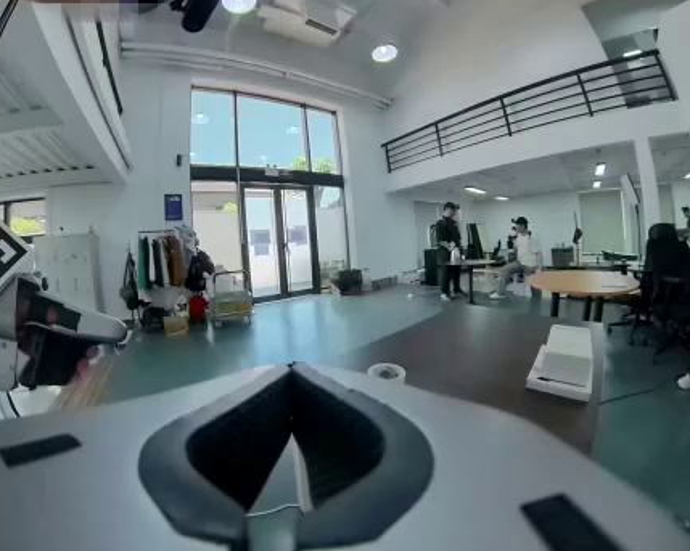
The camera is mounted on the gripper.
the spot at (319, 320) range from camera (metres):
3.8
nearer item, the spot at (151, 352) vs the tape seen at (386, 370):
tape seen at (386, 370)
depth of the spot at (166, 360) (metres):
2.2
the spot at (340, 322) distance from lens (metres):
3.6
camera range to the spot at (119, 283) (metres):
2.8
estimated depth of the spot at (370, 212) (metres):
5.9
